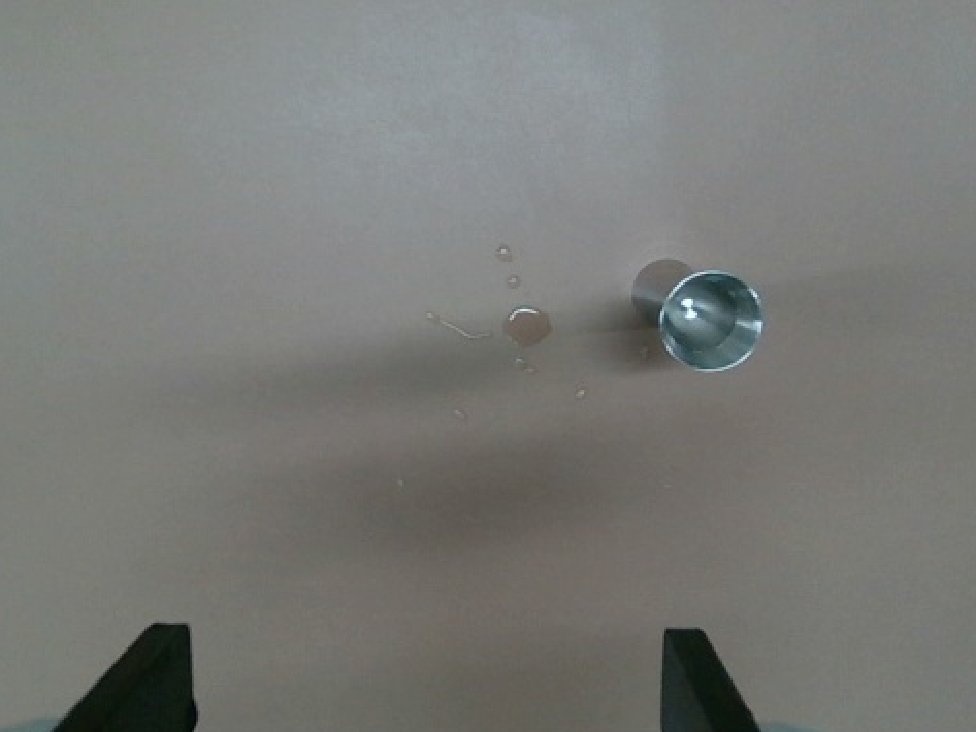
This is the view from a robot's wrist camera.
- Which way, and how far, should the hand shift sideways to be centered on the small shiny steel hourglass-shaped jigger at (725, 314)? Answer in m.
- 0.131 m to the right
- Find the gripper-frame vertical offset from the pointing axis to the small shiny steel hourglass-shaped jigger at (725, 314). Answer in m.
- 0.053 m up
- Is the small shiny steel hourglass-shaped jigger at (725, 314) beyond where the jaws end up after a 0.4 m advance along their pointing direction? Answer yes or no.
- no
